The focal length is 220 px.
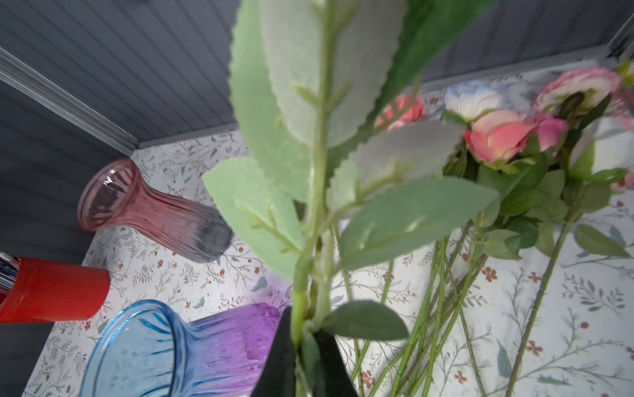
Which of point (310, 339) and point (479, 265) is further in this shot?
point (479, 265)

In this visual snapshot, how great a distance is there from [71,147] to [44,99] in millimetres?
121

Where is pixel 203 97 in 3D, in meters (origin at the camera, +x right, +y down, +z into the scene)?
(-0.263, -0.231, 0.574)

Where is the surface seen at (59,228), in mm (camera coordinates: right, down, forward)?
(-661, 89, 595)

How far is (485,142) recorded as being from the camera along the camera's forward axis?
0.290m

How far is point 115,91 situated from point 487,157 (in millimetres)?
821

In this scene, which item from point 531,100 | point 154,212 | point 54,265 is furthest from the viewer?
point 54,265

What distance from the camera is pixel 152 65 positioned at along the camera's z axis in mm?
503

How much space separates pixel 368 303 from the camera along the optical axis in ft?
0.288

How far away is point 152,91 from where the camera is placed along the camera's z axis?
569 millimetres

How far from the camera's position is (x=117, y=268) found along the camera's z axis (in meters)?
0.538

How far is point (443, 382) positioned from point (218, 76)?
2.111ft

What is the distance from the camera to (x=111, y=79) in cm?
55.0

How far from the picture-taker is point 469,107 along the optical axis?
323 mm

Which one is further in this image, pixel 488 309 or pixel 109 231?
pixel 109 231

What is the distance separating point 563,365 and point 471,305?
8.9 centimetres

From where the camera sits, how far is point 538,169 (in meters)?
0.270
